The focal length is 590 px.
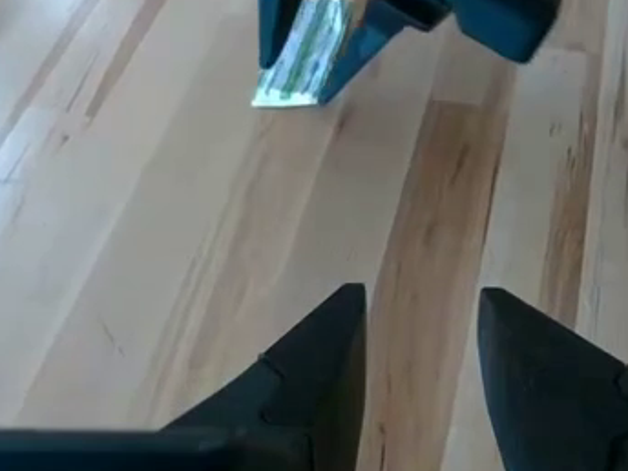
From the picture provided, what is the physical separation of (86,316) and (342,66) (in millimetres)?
167

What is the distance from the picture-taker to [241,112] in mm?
329

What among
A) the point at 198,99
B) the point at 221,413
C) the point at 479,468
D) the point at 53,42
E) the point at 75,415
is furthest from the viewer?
the point at 53,42

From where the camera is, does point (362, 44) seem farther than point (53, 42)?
No

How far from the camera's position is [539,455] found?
0.252 feet

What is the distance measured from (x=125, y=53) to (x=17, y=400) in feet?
0.668

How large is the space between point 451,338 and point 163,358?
126 millimetres

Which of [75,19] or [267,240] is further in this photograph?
[75,19]

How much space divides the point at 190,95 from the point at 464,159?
0.158 metres

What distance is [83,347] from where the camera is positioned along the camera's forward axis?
27.9 cm

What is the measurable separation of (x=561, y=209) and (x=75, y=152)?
0.256 metres

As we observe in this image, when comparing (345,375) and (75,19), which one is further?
(75,19)

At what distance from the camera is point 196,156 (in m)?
0.320

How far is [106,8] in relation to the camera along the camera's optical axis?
1.272 feet

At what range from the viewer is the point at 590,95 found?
296 millimetres

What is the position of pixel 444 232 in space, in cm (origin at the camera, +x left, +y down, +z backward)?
(-6.2, -0.1, -27.4)

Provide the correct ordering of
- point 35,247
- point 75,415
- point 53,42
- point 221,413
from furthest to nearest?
point 53,42 → point 35,247 → point 75,415 → point 221,413

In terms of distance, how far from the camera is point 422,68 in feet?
1.059

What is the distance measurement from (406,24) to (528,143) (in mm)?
92

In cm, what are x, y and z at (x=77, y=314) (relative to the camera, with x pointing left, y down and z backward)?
(10.8, 3.6, -28.8)

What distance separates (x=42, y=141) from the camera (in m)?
0.342

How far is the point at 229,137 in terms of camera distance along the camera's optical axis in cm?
32.2

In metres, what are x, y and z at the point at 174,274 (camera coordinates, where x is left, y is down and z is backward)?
(0.065, 0.018, -0.289)
